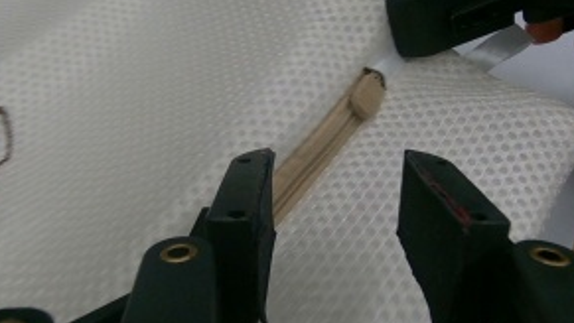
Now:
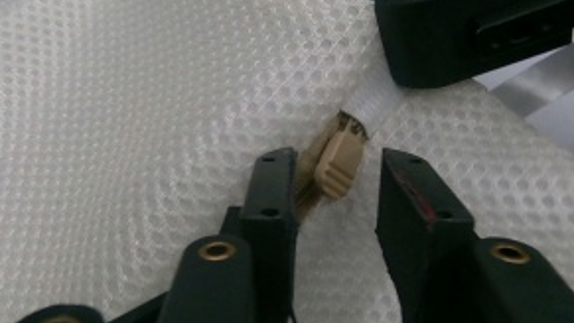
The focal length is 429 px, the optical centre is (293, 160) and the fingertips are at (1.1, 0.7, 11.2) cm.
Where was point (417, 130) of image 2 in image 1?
[419, 82]
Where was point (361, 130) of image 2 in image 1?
[381, 79]
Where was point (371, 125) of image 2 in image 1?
[387, 76]
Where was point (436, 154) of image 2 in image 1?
[436, 105]
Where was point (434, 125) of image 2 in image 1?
[431, 78]
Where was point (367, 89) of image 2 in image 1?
[381, 53]
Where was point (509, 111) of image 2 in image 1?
[477, 68]
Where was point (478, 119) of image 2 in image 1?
[459, 73]
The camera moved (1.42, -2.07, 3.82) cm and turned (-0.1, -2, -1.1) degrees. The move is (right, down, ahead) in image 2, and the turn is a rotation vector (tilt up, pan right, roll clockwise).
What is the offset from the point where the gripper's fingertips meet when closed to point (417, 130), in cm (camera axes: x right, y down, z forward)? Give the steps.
In image 1: (419, 82)
Lens distortion: small
With the camera's turn undone = (419, 82) rotated by (0.1, 2, 1.1) degrees = (437, 83)
Disparity in y = 83 - 130 = -47 px
Pixels from centre = 83 - 160 = -77 px
Depth = (focal length * move down - pixels from centre * move ahead) / disparity = (429 * (-2.07) - (-77) * 3.82) / (-47) = (-888.03 - (-294.14)) / (-47) = -593.89 / (-47) = 12.6 cm
Right of the camera = (x - centre x) * depth / focal length = (417 - 293) * 12.6 / 429 = 3.6 cm
Down from the camera = (y - centre y) * depth / focal length = (130 - 160) * 12.6 / 429 = -0.9 cm
From the fingertips = (right, down, depth) - fingertips = (3.6, -0.9, 12.6) - (1.1, 0.7, 11.2) = (2.5, -1.6, 1.4) cm
Between the fingers? no
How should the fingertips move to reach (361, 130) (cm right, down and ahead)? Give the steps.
In image 1: (381, 79)
Lens distortion: small
With the camera's turn undone = (381, 79) rotated by (0.1, 2, 1.1) degrees = (398, 79)
Disparity in y = 79 - 130 = -51 px
Pixels from centre = 79 - 160 = -81 px
Depth = (focal length * move down - pixels from centre * move ahead) / disparity = (429 * (-2.07) - (-81) * 3.82) / (-51) = (-888.03 - (-309.42)) / (-51) = -578.61 / (-51) = 11.3 cm
Right of the camera = (x - centre x) * depth / focal length = (361 - 293) * 11.3 / 429 = 1.8 cm
Down from the camera = (y - centre y) * depth / focal length = (130 - 160) * 11.3 / 429 = -0.8 cm
From the fingertips = (right, down, depth) - fingertips = (1.8, -0.8, 11.3) - (1.1, 0.7, 11.2) = (0.7, -1.5, 0.1) cm
Between the fingers? maybe
